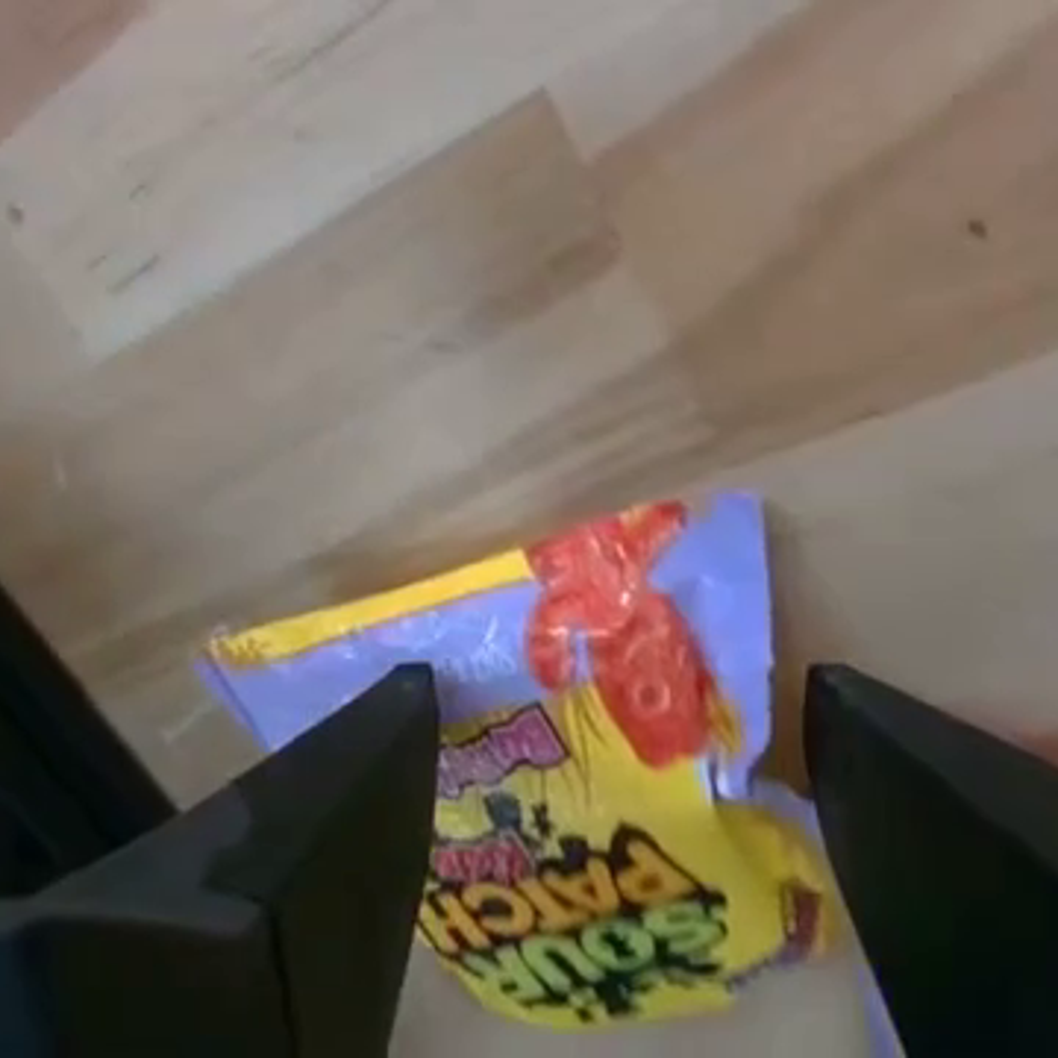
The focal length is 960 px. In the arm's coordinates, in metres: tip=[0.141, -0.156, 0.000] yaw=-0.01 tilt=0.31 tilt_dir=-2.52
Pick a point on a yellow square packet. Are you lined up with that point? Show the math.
Yellow square packet: pixel (589, 794)
Spot straight below the gripper: (625, 703)
Error right in the picture ≈ -0.003 m
Error up in the picture ≈ -0.007 m
Picture right, in the arm's axes = (cos(yaw), sin(yaw)) = (cos(-0.01), sin(-0.01)) = (1.000, -0.010)
Picture up, in the arm's axes = (-sin(yaw), cos(yaw)) = (0.010, 1.000)
Move = error right × picture right + error up × picture up = -0.003 × (1.000, -0.010) + (-0.007) × (0.010, 1.000) = (-0.003, -0.007) m
New position = tip + move = (0.141, -0.156) + (-0.003, -0.007) = (0.138, -0.163) m
Distance to move = √((-0.003)² + (-0.007)²) = 0.008 m
Lined up (within 0.02 m)? 0.008 < 0.02, so yes
